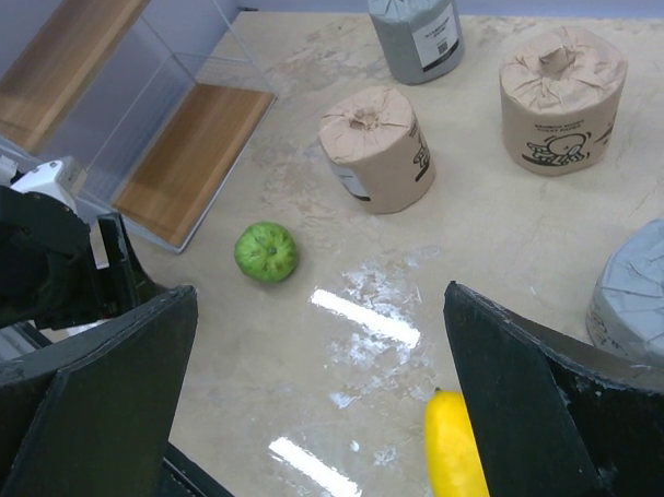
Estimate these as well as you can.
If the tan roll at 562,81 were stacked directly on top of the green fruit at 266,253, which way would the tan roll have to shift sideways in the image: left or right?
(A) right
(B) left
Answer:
B
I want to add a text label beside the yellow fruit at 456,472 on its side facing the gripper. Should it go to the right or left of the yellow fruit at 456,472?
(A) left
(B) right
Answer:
A
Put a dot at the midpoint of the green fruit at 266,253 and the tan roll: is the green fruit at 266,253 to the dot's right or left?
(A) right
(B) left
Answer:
B
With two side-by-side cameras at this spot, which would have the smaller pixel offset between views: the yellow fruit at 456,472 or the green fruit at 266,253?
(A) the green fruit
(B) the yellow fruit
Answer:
A
